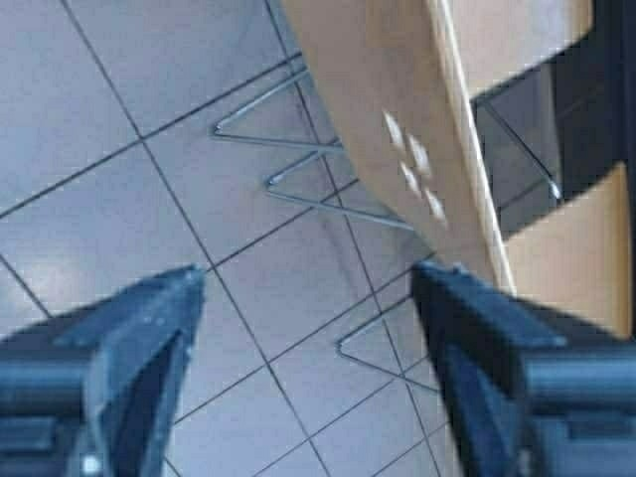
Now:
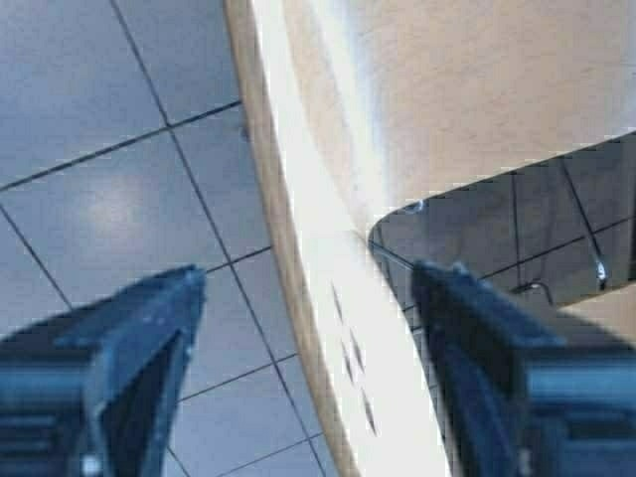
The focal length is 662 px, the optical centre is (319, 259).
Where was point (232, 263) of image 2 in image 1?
[215, 267]
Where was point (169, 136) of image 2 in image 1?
[143, 149]
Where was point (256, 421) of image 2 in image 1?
[258, 427]
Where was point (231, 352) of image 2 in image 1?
[225, 358]
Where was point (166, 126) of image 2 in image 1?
[138, 139]
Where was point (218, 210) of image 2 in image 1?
[195, 215]
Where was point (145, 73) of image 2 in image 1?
[114, 89]
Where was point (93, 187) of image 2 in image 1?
[77, 208]
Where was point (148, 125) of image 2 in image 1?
[122, 140]
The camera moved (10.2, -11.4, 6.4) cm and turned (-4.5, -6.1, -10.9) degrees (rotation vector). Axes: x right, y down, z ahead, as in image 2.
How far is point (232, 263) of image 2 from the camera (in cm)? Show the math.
Same point in image 1: (215, 267)
Lens distortion: small
Without the rotation = (215, 267) rotated by (4.5, 6.1, 10.9) degrees = (291, 202)
Parallax in y = 202 - 263 = -61 px
Pixels from centre = 202 - 259 = -57 px
Depth = (focal length * move down - pixels from centre * move ahead) / parallax = (662 * (-11.4) - (-57) * 6.4) / (-61) = (-7546.8 - (-364.8)) / (-61) = -7182 / (-61) = 117.7 cm
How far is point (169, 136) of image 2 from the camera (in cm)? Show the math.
Same point in image 1: (143, 149)
Lens distortion: small
Without the rotation = (143, 149) rotated by (4.5, 6.1, 10.9) degrees = (242, 73)
Parallax in x = 242 - 169 = 73 px
Pixels from centre = 242 - 319 = -77 px
Depth = (focal length * move right - pixels from centre * move ahead) / parallax = (662 * 10.2 - (-77) * 6.4) / 73 = (6752.4 - (-492.8)) / 73 = 7245.2 / 73 = 99.2 cm
